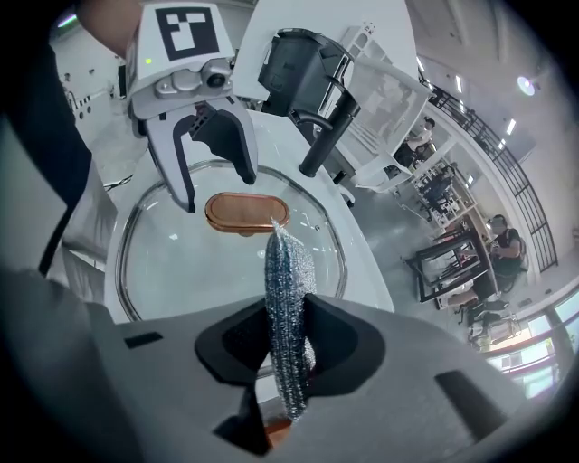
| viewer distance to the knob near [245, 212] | 0.111 meters |
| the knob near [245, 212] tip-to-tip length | 0.073 meters |
